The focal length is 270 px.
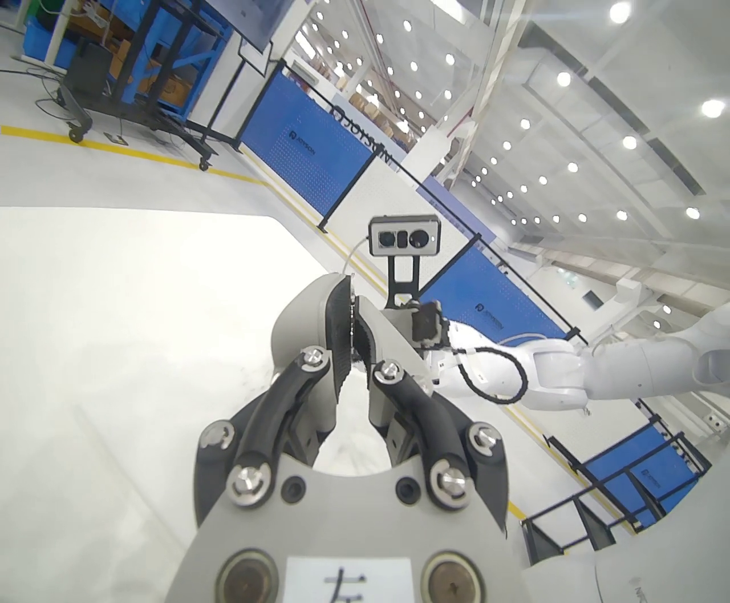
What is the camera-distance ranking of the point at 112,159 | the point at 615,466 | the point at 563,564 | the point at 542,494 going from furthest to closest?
the point at 615,466
the point at 542,494
the point at 112,159
the point at 563,564

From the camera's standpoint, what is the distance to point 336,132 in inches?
114.92

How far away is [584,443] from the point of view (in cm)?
321.9

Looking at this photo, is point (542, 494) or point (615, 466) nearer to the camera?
point (542, 494)

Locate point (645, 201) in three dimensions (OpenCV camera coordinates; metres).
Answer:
(4.423, -1.518, 3.800)

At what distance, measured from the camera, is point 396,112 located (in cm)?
591.3

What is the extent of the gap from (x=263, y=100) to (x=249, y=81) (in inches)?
11.13

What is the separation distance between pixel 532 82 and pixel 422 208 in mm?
3072

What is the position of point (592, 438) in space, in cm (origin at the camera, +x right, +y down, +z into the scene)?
(293.6, 170.5, 317.4)

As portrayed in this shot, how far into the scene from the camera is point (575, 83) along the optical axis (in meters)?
3.302

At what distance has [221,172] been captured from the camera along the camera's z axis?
2.470 metres

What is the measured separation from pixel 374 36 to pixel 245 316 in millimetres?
7089

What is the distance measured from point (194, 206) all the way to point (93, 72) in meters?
0.951

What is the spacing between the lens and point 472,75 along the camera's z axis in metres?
4.352

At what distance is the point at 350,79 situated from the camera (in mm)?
5549

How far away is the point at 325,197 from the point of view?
124.33 inches

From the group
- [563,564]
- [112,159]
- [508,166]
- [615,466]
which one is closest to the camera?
[563,564]

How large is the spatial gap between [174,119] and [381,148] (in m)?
1.911

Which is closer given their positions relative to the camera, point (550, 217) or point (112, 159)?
point (112, 159)

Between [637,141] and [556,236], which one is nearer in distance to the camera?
[637,141]

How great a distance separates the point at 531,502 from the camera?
206.3 centimetres

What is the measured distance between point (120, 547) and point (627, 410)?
179.25 inches

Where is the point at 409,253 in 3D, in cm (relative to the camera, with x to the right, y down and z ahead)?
(5.1, -4.4, 25.6)
